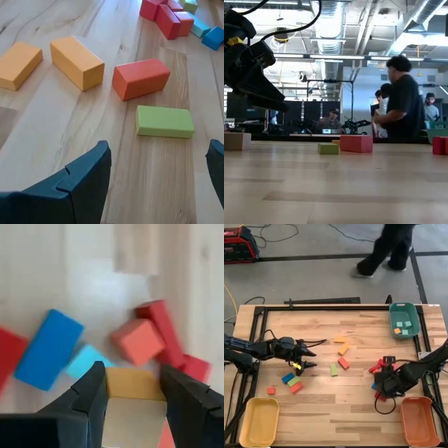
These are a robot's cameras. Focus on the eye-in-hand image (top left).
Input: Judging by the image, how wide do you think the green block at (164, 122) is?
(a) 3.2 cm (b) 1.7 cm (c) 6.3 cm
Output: a
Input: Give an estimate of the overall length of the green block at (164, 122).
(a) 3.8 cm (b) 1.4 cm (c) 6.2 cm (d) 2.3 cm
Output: c
